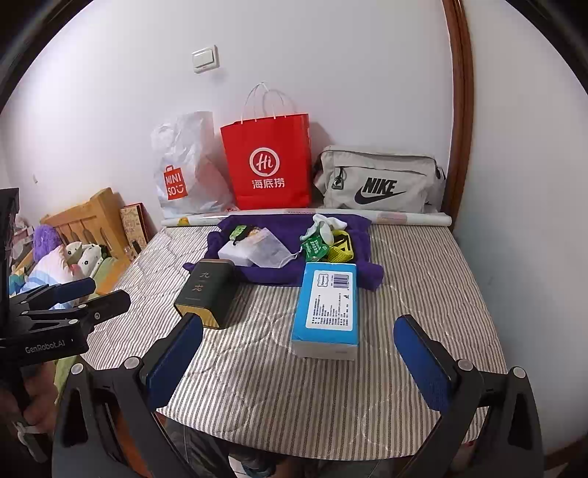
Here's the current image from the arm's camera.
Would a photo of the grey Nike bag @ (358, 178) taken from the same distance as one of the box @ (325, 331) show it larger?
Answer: yes
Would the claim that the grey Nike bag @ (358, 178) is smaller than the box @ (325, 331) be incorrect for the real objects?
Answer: yes
